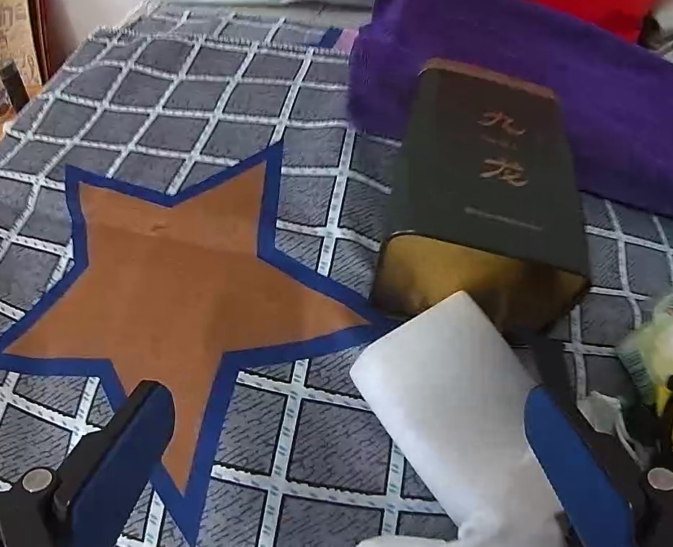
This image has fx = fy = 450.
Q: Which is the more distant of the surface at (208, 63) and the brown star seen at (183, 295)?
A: the surface at (208, 63)
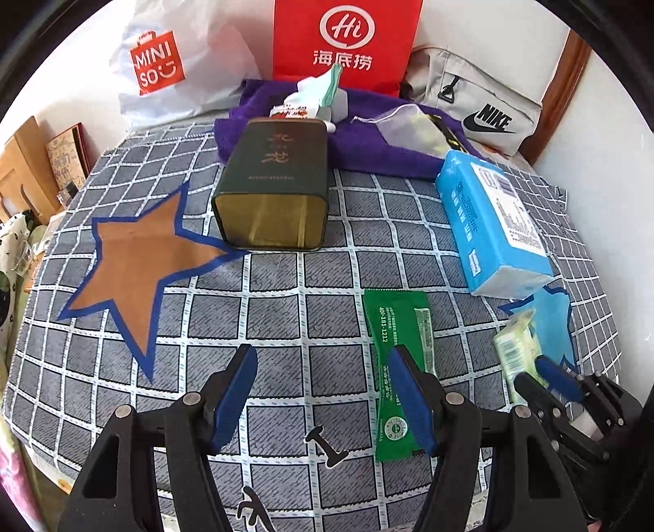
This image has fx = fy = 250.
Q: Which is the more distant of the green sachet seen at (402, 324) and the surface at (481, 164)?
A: the surface at (481, 164)
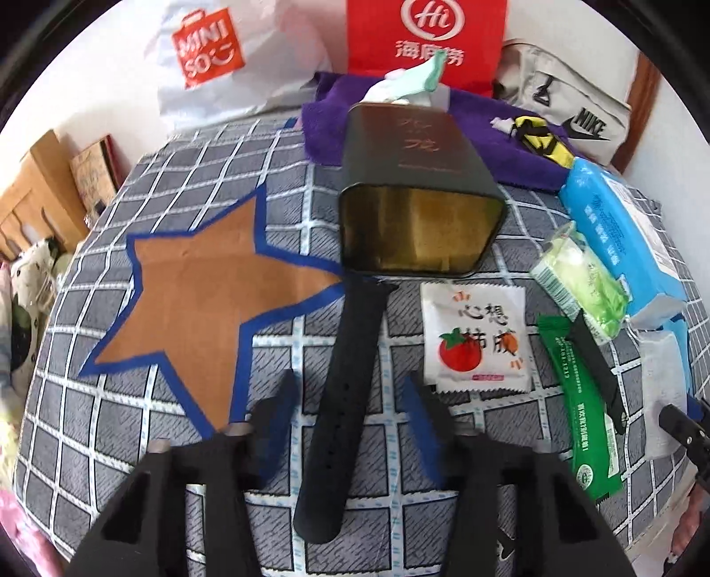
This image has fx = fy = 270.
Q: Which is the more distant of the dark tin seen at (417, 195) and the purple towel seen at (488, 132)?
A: the purple towel
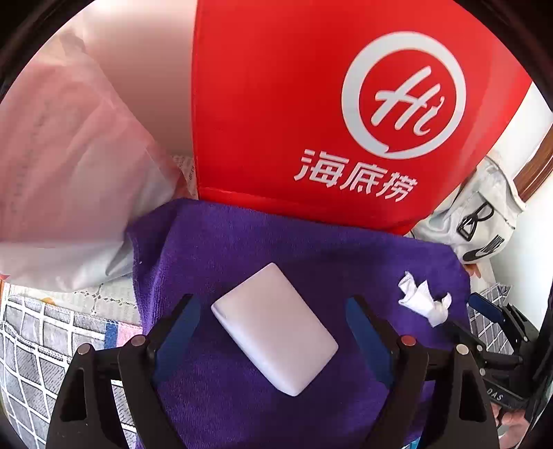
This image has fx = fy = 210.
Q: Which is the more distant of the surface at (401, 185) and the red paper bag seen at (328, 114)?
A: the surface at (401, 185)
